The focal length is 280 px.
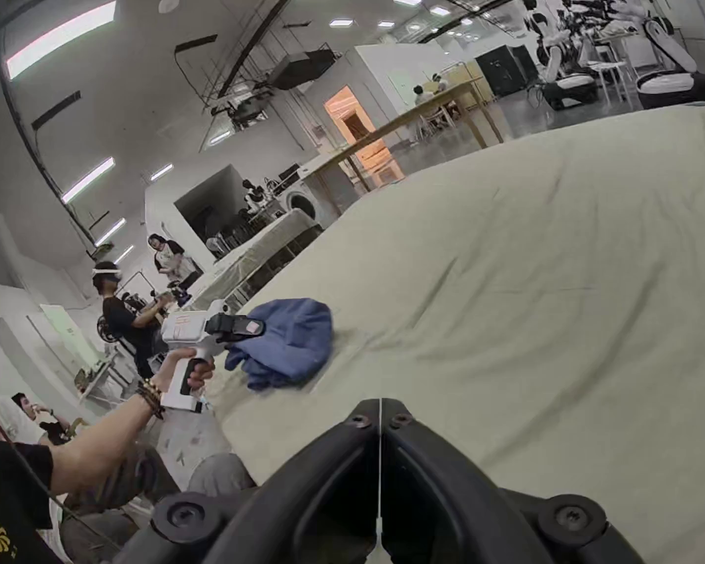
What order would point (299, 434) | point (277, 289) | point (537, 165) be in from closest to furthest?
point (299, 434), point (537, 165), point (277, 289)

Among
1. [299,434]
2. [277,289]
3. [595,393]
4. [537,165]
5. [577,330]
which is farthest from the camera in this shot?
[277,289]

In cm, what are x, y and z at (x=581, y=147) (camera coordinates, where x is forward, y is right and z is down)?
(47.1, 54.5, -33.3)

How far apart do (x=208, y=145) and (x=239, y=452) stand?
8.222 meters

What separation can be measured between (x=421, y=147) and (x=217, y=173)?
202.07 inches

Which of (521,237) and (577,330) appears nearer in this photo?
(577,330)

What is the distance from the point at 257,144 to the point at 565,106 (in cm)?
724.8

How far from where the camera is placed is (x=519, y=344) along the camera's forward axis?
0.777 ft

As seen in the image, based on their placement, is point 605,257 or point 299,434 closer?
point 605,257

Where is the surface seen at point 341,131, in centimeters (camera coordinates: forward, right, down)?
(728.7, -37.8, -430.5)

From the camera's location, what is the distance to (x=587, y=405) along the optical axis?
149 mm

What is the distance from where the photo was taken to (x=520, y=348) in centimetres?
23.4

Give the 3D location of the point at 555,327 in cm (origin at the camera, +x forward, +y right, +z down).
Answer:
(22.3, 19.8, 4.5)

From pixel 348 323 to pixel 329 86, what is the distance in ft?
27.067

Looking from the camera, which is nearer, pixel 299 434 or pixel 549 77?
pixel 299 434

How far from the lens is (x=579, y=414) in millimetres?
149

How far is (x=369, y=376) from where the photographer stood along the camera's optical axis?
33.4cm

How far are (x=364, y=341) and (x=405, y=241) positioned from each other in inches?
11.83

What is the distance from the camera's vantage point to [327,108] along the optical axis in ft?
23.421

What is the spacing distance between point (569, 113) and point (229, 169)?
744.4cm

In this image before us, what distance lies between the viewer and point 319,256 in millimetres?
963

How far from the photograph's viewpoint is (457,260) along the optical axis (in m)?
0.425

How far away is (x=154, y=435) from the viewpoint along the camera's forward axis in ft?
6.163
